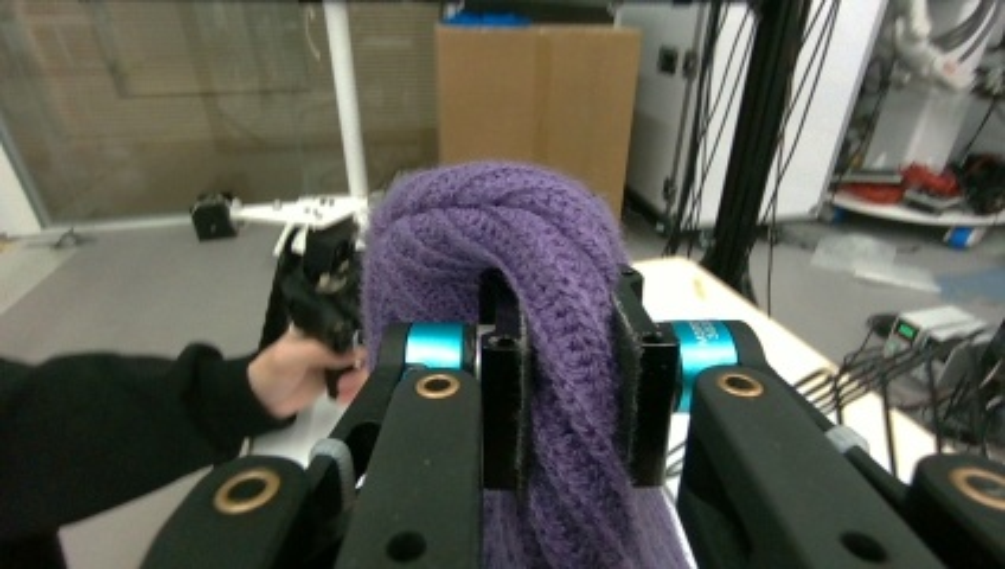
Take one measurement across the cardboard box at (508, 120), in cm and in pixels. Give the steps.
Physical span ≈ 71.7 cm
Opposite edges: (439, 120), (631, 120)
Apparent span = 631 - 439 = 192 px
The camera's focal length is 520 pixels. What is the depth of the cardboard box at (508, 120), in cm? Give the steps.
Distance = focal length · physical span / apparent span = 520 · 71.7 / 192 = 194.2 cm
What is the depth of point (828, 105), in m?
2.116
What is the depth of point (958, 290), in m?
1.990
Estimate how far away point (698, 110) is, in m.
1.340
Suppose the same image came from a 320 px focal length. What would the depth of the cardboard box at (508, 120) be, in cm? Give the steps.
Distance = focal length · physical span / apparent span = 320 · 71.7 / 192 = 119.5 cm
